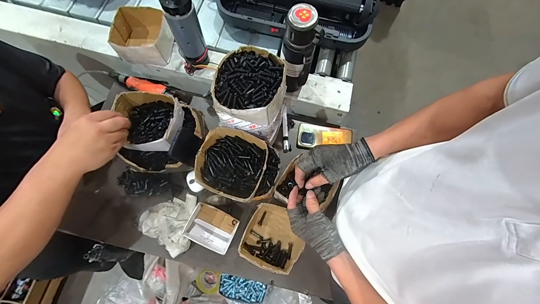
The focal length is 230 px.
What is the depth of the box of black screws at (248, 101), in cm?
53.7
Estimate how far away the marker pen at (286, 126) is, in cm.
71.5
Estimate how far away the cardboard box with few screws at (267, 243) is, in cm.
60.2
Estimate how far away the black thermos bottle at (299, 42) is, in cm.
59.0
